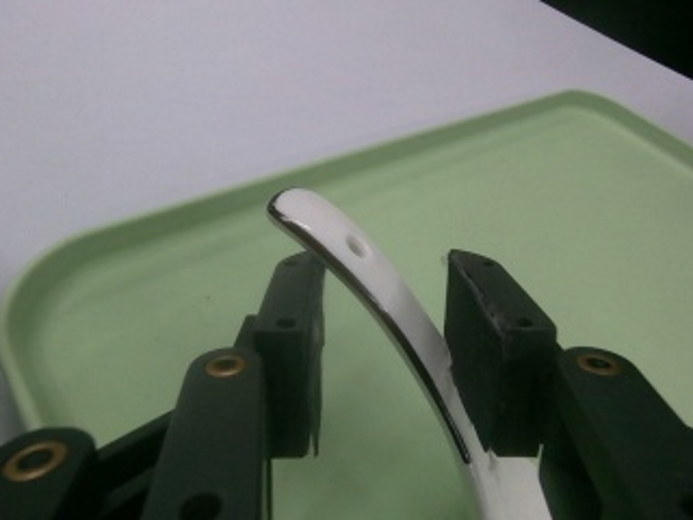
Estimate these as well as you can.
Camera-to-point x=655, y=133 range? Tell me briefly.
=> The camera's distance to point x=655, y=133 comes out to 0.318 metres.
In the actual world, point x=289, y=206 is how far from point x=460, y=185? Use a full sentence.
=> The real-world distance between point x=289, y=206 and point x=460, y=185 is approximately 0.163 metres.
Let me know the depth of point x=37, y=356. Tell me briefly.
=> Point x=37, y=356 is at a depth of 0.125 metres.
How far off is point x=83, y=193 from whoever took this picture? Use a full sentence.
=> In this image, the depth of point x=83, y=193 is roughly 0.172 metres.
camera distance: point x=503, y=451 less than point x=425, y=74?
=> yes
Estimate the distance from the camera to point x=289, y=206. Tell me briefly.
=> From the lens, point x=289, y=206 is about 0.085 metres away.
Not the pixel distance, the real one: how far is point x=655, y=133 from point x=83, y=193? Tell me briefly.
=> The distance of point x=655, y=133 from point x=83, y=193 is about 0.345 metres.
